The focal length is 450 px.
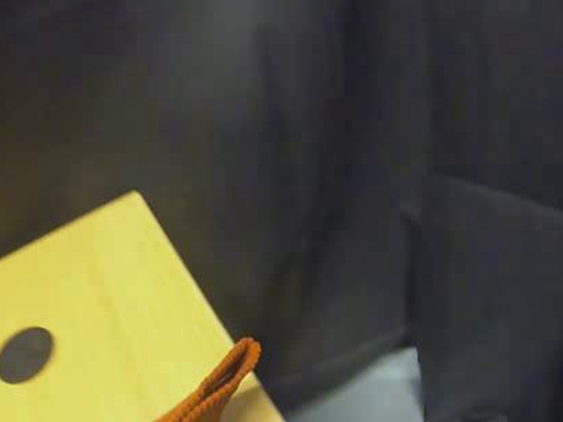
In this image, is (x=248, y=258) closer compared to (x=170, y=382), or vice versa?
(x=170, y=382)

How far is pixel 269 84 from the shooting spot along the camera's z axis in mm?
413

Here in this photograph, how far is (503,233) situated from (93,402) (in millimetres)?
452

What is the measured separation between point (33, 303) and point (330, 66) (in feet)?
1.245

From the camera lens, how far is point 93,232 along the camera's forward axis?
353 millimetres

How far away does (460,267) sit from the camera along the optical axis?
0.523m

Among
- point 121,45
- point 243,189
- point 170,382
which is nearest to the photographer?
point 170,382

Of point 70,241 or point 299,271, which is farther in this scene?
point 299,271

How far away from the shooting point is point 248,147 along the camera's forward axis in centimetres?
42.8

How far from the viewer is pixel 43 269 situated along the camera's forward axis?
331mm

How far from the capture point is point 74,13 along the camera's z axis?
0.301 metres

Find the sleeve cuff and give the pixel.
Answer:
(208, 392)

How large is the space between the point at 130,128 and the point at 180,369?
0.250 m

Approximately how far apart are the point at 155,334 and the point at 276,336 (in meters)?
0.305

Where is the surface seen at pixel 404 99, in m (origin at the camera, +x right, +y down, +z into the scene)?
(0.148, -0.146, 0.486)

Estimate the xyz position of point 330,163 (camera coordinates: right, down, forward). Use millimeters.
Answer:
(55, -58, 477)

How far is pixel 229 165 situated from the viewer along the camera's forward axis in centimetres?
42.6

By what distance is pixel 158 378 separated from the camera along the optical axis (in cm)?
22.6
